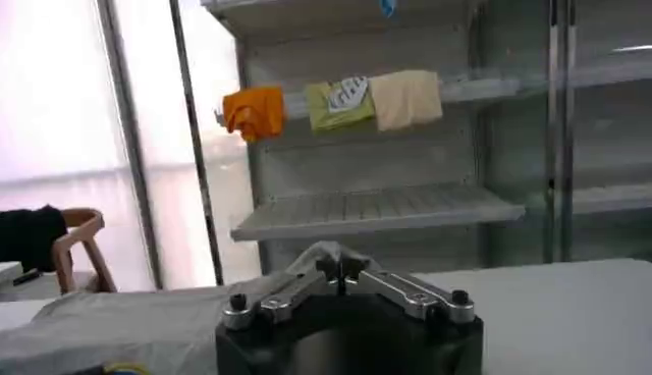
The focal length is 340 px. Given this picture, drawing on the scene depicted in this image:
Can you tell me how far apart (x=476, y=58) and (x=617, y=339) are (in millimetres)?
1195

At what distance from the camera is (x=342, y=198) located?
1.337 meters

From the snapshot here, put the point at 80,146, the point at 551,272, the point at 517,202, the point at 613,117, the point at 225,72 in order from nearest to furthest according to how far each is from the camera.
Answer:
the point at 551,272 → the point at 517,202 → the point at 613,117 → the point at 225,72 → the point at 80,146

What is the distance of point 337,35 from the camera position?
133.7 cm

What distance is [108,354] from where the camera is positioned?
1.260ft

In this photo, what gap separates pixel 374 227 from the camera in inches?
40.77

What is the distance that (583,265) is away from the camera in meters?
0.475

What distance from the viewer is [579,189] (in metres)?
1.213

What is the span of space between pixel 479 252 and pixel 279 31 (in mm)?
1181

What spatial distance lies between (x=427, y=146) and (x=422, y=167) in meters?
0.088

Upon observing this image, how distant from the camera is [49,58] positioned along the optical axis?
1.696 metres

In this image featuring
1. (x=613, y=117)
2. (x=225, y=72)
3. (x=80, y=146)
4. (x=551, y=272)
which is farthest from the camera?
(x=80, y=146)

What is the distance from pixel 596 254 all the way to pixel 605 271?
3.512 feet

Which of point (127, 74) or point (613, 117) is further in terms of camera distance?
point (127, 74)

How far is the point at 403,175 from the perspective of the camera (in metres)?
1.383

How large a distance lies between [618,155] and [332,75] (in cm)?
110.6

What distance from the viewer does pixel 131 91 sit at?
167.5 centimetres

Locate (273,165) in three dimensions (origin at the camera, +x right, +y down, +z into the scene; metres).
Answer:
(-0.237, -0.118, 1.417)

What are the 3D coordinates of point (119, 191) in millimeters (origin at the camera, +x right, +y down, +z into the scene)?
(-1126, -15, 1792)

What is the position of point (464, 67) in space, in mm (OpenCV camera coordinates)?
(527, -495, 1320)

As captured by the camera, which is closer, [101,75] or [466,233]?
[466,233]

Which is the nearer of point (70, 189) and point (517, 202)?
point (517, 202)

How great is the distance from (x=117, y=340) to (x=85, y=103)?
1774mm
